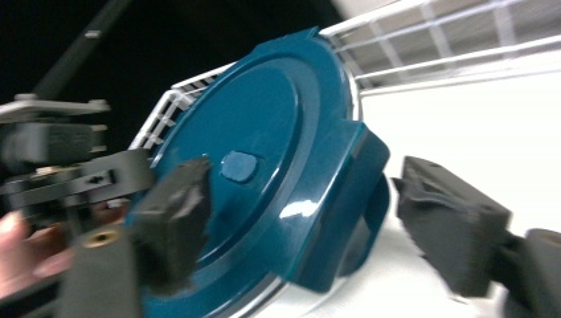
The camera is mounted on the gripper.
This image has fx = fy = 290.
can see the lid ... yes
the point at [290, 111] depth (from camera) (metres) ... 0.15
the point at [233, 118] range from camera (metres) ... 0.20
